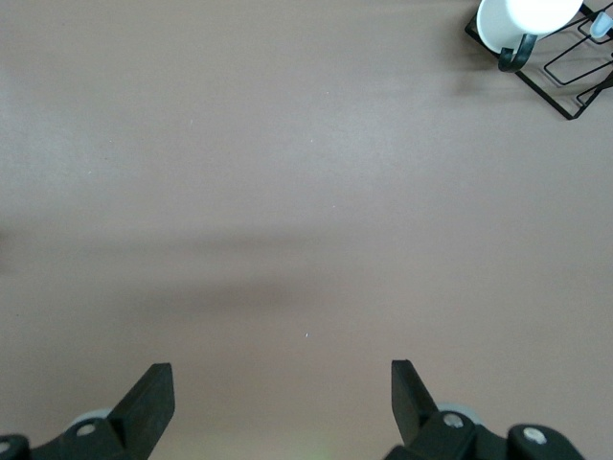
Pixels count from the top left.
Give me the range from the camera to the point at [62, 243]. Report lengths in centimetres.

61.9 cm.

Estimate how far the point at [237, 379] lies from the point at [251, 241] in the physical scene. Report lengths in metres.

0.251 m.

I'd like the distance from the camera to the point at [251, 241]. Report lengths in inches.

24.2 in.

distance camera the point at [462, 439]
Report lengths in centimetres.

9.6 cm.

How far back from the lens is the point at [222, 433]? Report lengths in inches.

26.3 in.

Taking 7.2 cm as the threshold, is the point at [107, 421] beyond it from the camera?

Yep.

